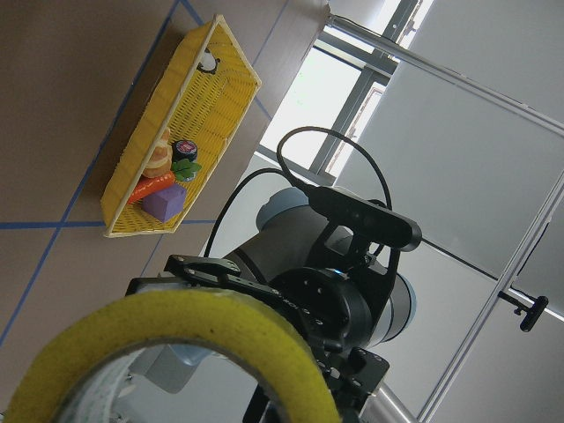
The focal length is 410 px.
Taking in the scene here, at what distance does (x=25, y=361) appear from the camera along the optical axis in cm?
75.1

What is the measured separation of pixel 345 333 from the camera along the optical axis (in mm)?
282

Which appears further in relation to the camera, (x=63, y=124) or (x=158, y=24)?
(x=158, y=24)

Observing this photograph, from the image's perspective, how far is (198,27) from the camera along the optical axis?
64.6 cm

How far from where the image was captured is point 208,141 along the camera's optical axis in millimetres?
906

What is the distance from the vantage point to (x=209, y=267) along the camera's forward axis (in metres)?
0.263

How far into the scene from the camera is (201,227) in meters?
1.283

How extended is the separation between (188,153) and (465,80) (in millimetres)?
950

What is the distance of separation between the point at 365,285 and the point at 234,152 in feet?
3.106

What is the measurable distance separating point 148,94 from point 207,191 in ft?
1.709

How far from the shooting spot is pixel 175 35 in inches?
25.73

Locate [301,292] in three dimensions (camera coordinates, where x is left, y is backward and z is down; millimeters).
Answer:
(-15, -302, 58)

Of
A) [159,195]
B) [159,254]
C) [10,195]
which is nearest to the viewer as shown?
[10,195]

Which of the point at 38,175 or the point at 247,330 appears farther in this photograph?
the point at 38,175

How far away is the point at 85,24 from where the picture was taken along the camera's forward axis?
1.587ft

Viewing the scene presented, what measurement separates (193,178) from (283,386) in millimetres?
798

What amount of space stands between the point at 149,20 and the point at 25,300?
47.8 centimetres

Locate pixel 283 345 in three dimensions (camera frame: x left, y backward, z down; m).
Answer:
(0.000, -0.109, 0.035)

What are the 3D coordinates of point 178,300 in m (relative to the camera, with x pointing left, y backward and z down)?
(0.028, -0.112, 0.024)

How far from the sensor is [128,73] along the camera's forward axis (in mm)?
598

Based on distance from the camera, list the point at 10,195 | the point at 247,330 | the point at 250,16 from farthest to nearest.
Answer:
the point at 250,16
the point at 10,195
the point at 247,330

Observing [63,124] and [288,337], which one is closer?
[288,337]

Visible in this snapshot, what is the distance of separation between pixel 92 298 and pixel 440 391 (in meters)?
1.072
